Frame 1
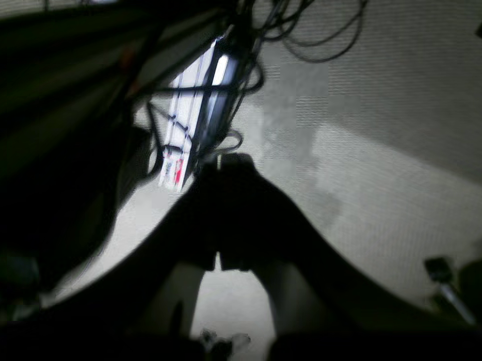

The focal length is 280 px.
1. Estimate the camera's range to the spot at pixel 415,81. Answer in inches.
18.9 inches
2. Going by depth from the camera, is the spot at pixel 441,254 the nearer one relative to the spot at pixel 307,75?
No
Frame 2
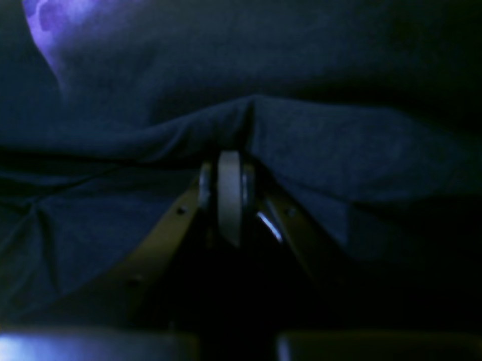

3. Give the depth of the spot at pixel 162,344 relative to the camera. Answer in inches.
1.3 inches
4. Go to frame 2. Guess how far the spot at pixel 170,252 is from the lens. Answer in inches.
2.6 inches
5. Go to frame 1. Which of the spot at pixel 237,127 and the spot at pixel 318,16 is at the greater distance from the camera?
The spot at pixel 237,127
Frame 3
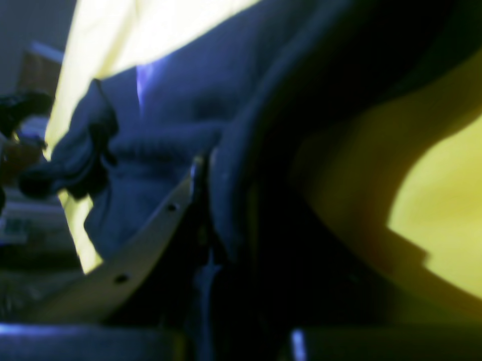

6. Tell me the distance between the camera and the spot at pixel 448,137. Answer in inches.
3.3 inches
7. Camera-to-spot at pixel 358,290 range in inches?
2.1 inches
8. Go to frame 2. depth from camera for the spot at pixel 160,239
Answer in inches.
2.8 inches
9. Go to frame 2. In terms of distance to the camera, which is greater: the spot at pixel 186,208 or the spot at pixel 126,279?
The spot at pixel 186,208
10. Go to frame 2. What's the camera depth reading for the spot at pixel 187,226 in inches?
3.0 inches
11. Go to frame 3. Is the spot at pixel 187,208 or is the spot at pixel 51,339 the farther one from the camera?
The spot at pixel 187,208
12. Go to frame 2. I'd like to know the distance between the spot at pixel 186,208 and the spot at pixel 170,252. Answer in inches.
0.8 inches
